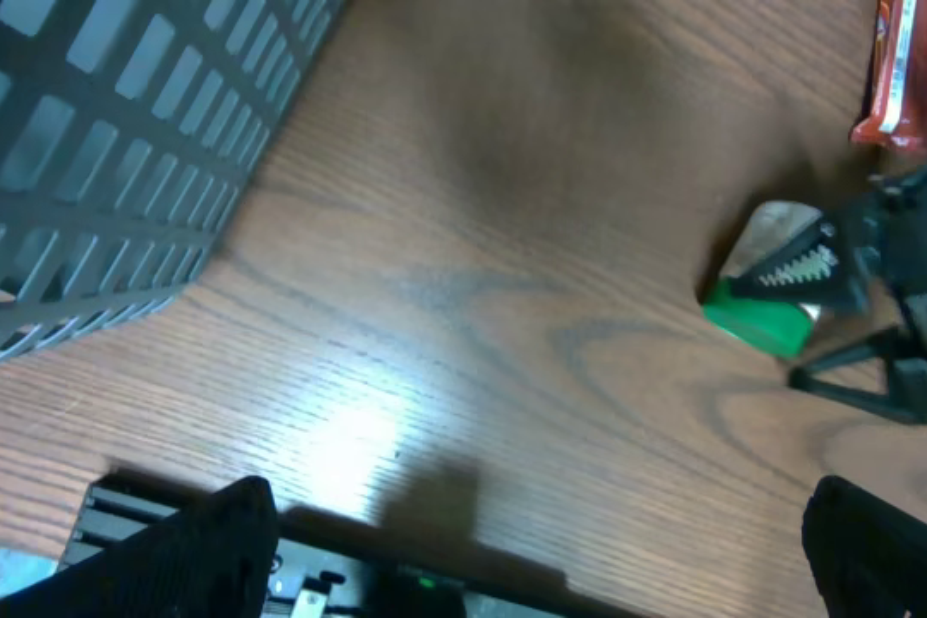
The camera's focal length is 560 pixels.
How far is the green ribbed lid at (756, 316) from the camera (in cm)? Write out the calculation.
Real size ≈ 6.3 cm
Edges: (712, 294), (805, 341)
Size in pixels = √((805 - 712)² + (341 - 294)²) = 104 px
Depth = focal length · real size / size in pixels = 560 · 6.3 / 104 = 33.9 cm
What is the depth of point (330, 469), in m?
0.362
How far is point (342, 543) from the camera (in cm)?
36.3
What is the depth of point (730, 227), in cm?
40.0
